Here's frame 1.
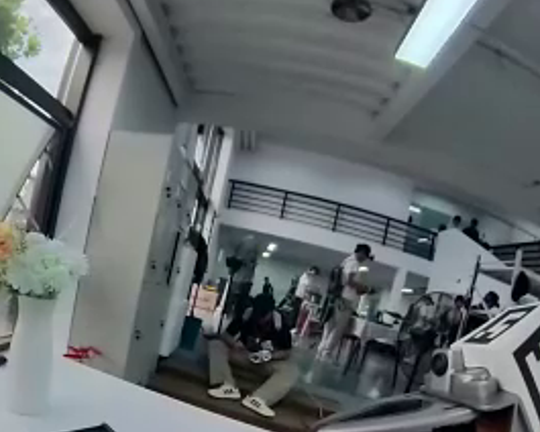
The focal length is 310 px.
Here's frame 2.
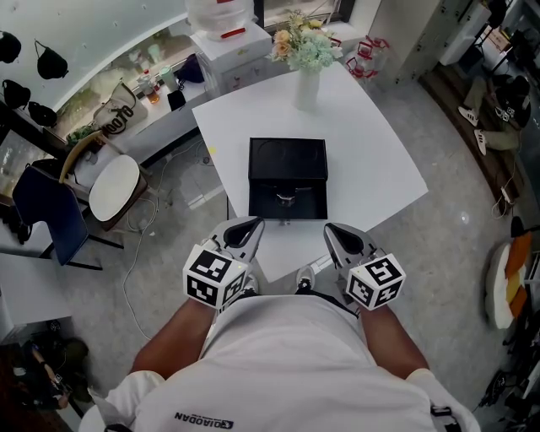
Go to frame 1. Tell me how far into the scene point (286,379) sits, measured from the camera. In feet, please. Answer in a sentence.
The camera is separated from point (286,379) by 8.5 feet.
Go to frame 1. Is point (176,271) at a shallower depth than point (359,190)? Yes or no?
yes
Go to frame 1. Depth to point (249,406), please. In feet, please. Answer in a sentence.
Measured from the camera, point (249,406) is 7.2 feet away.
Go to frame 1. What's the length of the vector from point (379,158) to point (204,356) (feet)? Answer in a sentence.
distance from point (379,158) to point (204,356) is roughly 8.8 feet
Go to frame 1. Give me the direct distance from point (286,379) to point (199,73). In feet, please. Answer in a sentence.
Point (286,379) and point (199,73) are 9.8 feet apart.
